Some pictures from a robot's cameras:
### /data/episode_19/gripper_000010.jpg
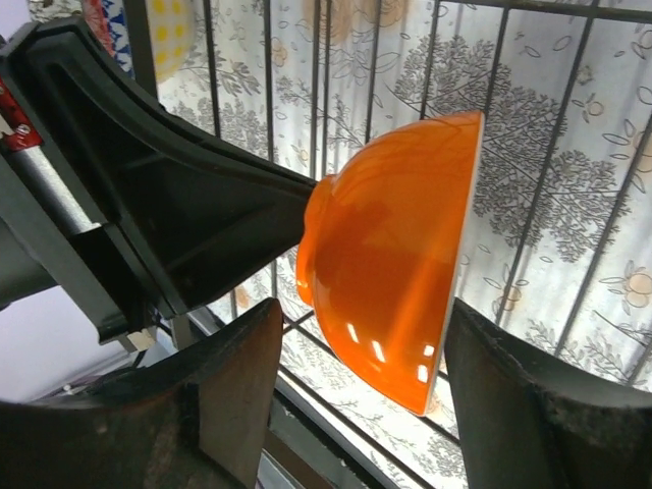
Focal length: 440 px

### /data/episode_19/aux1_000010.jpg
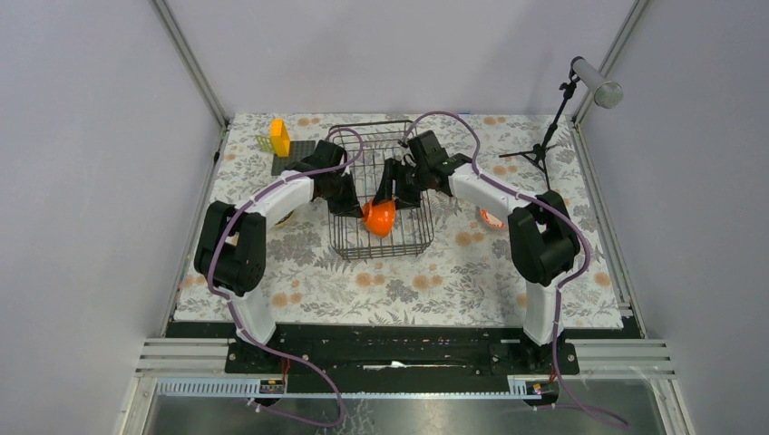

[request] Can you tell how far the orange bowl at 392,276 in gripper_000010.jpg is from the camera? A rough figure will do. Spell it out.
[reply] twelve centimetres
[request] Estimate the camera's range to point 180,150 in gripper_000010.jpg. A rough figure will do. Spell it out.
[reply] fifteen centimetres
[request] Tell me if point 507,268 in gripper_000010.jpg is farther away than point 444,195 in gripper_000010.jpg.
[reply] yes
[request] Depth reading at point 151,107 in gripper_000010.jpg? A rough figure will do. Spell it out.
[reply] sixteen centimetres
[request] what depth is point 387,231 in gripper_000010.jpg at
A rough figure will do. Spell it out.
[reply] thirteen centimetres
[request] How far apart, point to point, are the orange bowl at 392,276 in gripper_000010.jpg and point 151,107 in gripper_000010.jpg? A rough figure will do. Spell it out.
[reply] eleven centimetres
